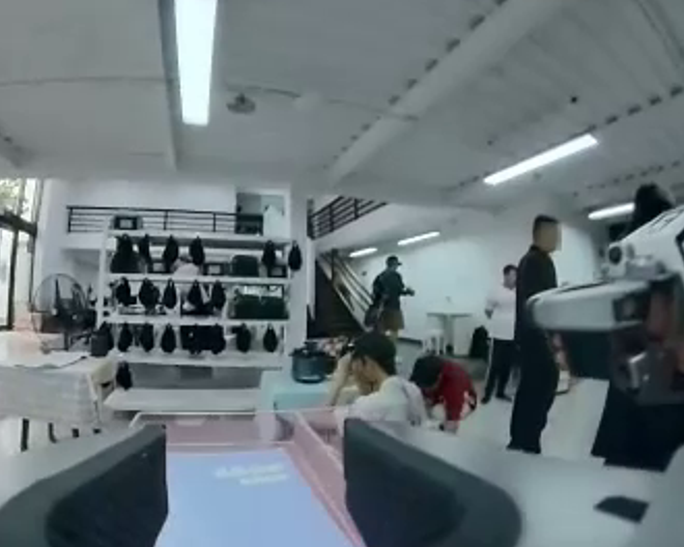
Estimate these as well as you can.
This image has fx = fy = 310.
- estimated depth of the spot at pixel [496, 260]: 538.2 centimeters
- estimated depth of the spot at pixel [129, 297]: 234.2 centimeters
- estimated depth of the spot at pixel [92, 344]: 181.1 centimeters
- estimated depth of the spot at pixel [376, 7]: 154.0 centimeters
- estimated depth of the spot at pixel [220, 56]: 177.2 centimeters
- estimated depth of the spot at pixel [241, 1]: 135.9 centimeters
